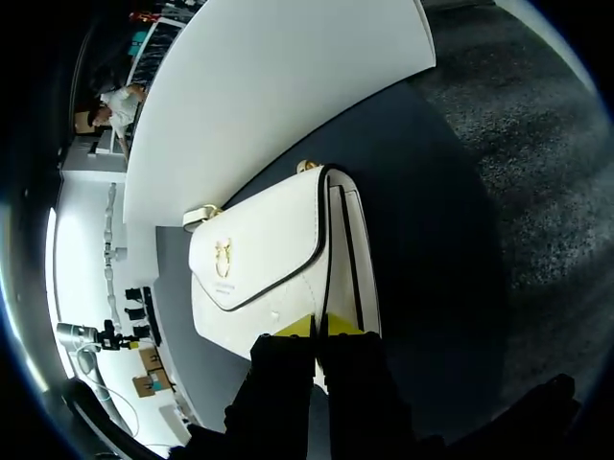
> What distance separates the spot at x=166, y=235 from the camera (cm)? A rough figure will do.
52 cm
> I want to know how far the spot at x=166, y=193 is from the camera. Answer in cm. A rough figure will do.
19 cm
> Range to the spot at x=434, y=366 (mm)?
108 mm
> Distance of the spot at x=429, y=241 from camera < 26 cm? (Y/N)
Y
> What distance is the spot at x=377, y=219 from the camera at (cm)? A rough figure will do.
14 cm
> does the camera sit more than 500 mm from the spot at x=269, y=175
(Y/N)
N
